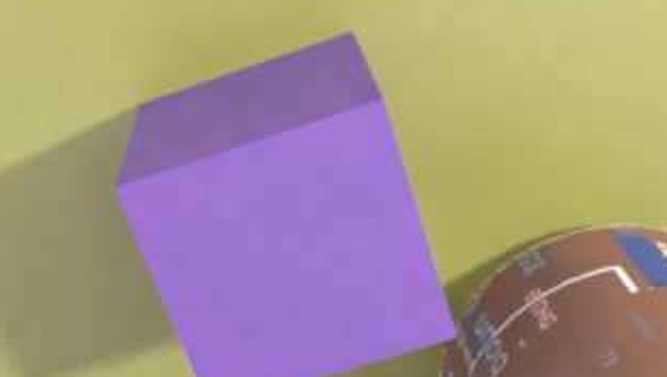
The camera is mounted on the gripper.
From the camera, the spot at column 394, row 78 is more distant than the cube seen at column 282, row 222 by 4 cm.
The distance from the cube seen at column 282, row 222 to the spot at column 394, row 78 is 5 cm.
The distance between the lens and the spot at column 334, row 201 is 17 cm.
The spot at column 70, row 164 lies at roughly 22 cm from the camera.
In camera coordinates, the spot at column 70, row 345 has a depth of 23 cm.
The spot at column 293, row 272 lies at roughly 18 cm from the camera.
